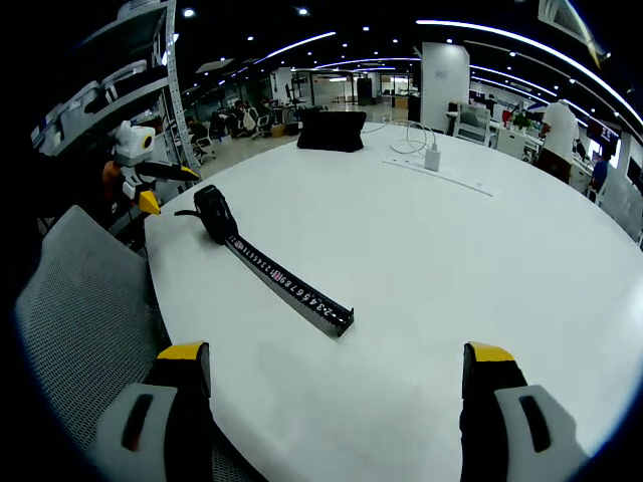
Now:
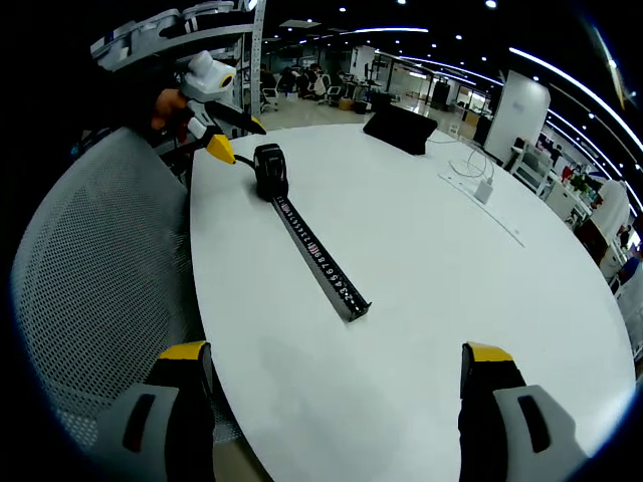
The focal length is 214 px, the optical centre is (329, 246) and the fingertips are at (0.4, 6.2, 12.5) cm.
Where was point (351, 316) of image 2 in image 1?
[337, 331]
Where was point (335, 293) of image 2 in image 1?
[312, 312]
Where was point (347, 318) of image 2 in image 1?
[334, 333]
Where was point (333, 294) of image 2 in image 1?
[310, 314]
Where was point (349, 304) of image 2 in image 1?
[330, 319]
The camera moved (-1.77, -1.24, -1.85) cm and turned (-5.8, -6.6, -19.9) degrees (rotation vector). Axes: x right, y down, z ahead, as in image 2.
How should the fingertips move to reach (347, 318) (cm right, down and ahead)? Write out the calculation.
Match in image 1: (334, 333)
Lens distortion: too large to triangulate
Estimated depth ≈ 22.1 cm
Right of the camera ≈ 1.9 cm
Down from the camera ≈ 7.7 cm
Offset = (right, down, depth) - fingertips = (1.9, 7.7, 22.1) - (0.4, 6.2, 12.5) = (1.5, 1.5, 9.6) cm
Would closing now pinch that exact spot? no
